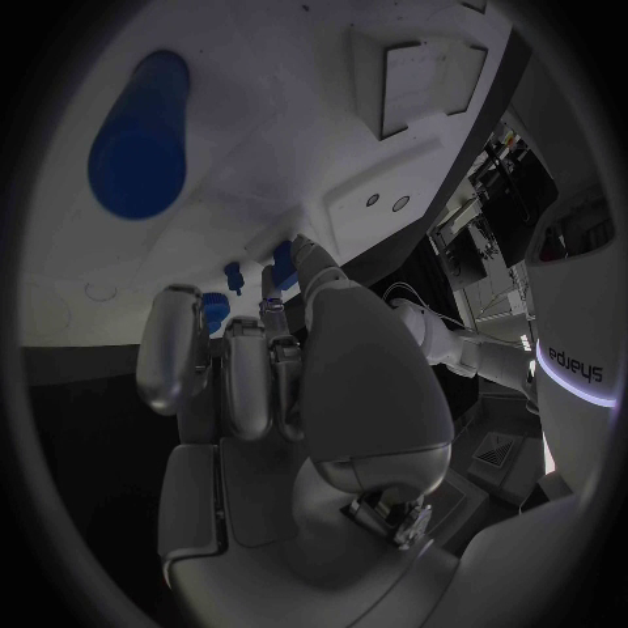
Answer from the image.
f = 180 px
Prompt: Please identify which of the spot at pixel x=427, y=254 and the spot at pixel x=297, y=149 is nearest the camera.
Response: The spot at pixel x=297, y=149.

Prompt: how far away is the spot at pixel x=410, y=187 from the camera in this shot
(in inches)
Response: ~5.6 inches.

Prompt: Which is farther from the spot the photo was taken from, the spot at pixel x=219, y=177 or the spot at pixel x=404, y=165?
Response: The spot at pixel x=404, y=165.

